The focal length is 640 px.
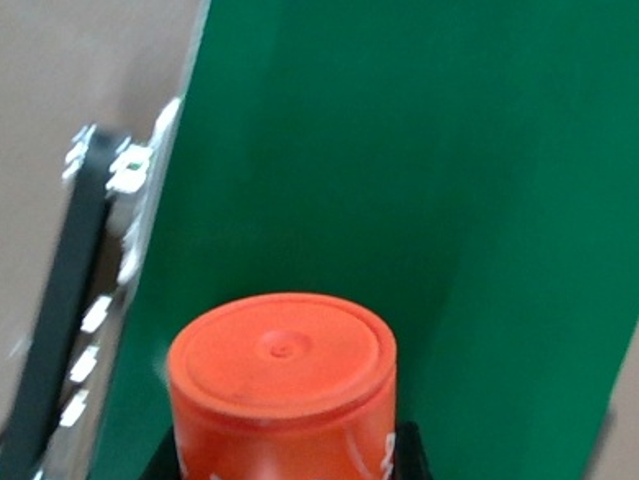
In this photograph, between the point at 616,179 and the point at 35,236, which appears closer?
the point at 616,179

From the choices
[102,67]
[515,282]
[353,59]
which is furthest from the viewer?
[102,67]

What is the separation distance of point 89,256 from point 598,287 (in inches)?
5.95

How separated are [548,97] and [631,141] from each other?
2.9cm

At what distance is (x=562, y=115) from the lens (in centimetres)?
17.4

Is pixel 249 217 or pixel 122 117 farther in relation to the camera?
pixel 122 117

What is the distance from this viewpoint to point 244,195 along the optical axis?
0.546ft

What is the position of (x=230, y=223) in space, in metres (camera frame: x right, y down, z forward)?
(-0.023, -0.004, 0.167)

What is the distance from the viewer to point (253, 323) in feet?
0.46

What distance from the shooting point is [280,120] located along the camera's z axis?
0.536ft

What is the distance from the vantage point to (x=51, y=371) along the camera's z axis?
0.19 metres

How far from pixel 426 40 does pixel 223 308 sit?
0.09 metres

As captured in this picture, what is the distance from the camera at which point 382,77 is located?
0.541 feet

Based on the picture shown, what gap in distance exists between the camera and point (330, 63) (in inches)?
6.37

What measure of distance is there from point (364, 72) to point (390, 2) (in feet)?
0.06

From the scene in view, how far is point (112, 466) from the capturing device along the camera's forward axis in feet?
0.58

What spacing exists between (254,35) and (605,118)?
100 mm

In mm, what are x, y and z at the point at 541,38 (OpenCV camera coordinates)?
(60, -55, 168)

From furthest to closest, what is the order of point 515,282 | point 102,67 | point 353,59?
point 102,67
point 515,282
point 353,59

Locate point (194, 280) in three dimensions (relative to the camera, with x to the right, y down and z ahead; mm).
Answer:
(-33, 11, 169)

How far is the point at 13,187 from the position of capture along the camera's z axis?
22.3 centimetres

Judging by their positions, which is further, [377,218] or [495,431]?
[495,431]

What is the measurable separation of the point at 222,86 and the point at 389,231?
59 millimetres
